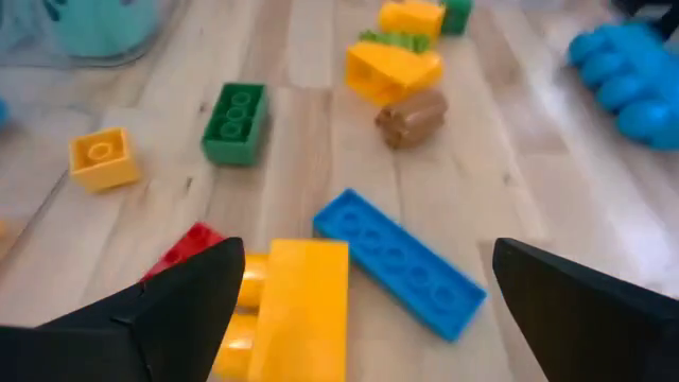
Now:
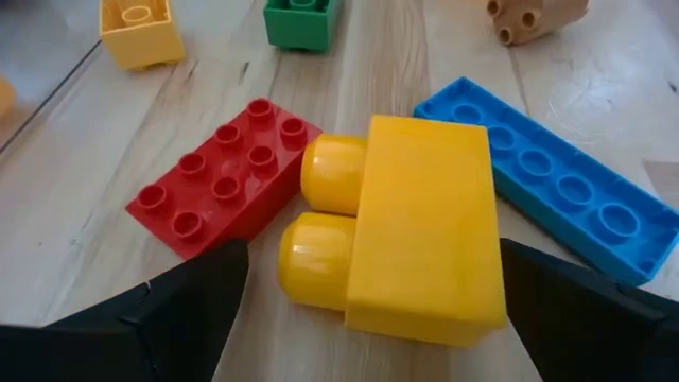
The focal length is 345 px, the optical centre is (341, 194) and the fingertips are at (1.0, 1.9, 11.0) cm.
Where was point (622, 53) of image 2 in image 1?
[473, 152]
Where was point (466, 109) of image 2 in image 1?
[349, 216]
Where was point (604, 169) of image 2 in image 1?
[438, 260]
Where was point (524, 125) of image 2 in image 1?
[390, 227]
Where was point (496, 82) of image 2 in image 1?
[380, 183]
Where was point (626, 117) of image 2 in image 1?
[471, 206]
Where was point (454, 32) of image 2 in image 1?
[353, 138]
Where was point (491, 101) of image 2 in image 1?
[368, 208]
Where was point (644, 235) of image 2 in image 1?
[459, 306]
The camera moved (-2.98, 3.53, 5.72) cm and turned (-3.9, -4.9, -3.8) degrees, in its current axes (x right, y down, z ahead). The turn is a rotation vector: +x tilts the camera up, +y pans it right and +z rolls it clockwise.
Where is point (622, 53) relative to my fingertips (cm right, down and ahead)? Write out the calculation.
In image 1: (473, 152)
Lens distortion: small
With the camera's turn undone = (473, 152) rotated by (3.9, 4.9, 3.8) degrees = (513, 136)
Shift in x = 513 − 622 = -109 px
Pixels from centre = 513 − 341 = 172 px
Depth = (focal length × move right − pixels from centre × move ahead) ÷ shift = (345 × (-2.98) − 172 × 5.72) ÷ (-109) = (-1028.1 − 983.84) ÷ (-109) = -2011.94 ÷ (-109) = 18.5 cm
Right of the camera ≈ 15.3 cm
Down from the camera ≈ -7.6 cm
Offset = (right, down, depth) − fingertips = (15.3, -7.6, 18.5) − (1.0, 1.9, 11.0) = (14.3, -9.5, 7.5) cm
Would the fingertips close on that exact spot? no
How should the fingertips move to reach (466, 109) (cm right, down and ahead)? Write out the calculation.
In image 1: (349, 216)
Lens distortion: small
With the camera's turn undone = (349, 216) rotated by (3.9, 4.9, 3.8) degrees = (378, 194)
Shift in x = 378 − 466 = -88 px
Pixels from centre = 378 − 341 = 37 px
Depth = (focal length × move right − pixels from centre × move ahead) ÷ shift = (345 × (-2.98) − 37 × 5.72) ÷ (-88) = (-1028.1 − 211.64) ÷ (-88) = -1239.74 ÷ (-88) = 14.1 cm
Right of the camera = (x − centre x) × depth ÷ focal length = (466 − 341) × 14.1 ÷ 345 = 5.1 cm
Down from the camera = (y − centre y) × depth ÷ focal length = (109 − 194) × 14.1 ÷ 345 = -3.5 cm
Offset = (right, down, depth) − fingertips = (5.1, -3.5, 14.1) − (1.0, 1.9, 11.0) = (4.1, -5.4, 3.1) cm
Would the fingertips close on that exact spot? no
